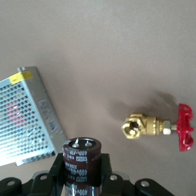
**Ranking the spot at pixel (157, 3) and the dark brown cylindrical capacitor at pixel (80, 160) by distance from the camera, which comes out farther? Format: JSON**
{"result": "spot at pixel (157, 3)"}

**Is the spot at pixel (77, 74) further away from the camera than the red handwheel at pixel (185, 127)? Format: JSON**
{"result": true}

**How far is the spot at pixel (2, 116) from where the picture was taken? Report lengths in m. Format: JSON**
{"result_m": 0.239}

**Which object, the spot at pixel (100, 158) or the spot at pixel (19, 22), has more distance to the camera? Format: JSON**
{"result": "spot at pixel (19, 22)"}

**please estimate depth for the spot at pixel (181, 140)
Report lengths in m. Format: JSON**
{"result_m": 0.183}

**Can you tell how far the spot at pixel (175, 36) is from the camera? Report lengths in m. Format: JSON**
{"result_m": 0.205}

